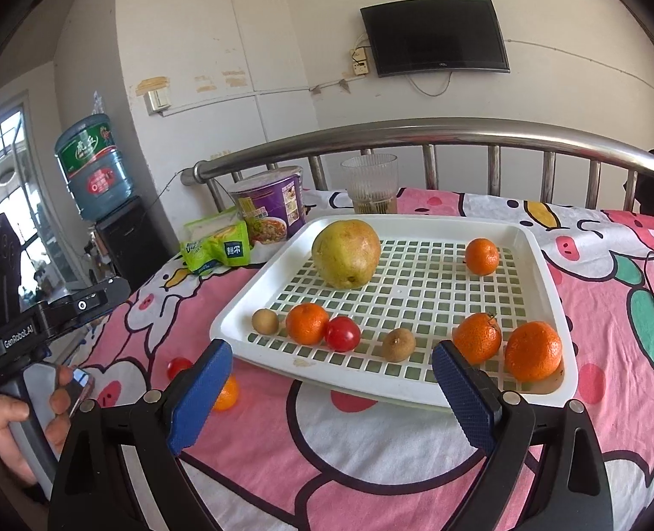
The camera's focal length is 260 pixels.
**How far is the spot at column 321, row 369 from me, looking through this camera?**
around 17.1cm

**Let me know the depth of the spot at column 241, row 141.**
around 106.8cm

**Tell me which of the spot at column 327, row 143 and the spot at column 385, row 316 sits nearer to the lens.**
the spot at column 385, row 316

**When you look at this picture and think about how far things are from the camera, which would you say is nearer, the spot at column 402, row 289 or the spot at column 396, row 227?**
the spot at column 402, row 289

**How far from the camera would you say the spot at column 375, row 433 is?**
around 15.6cm

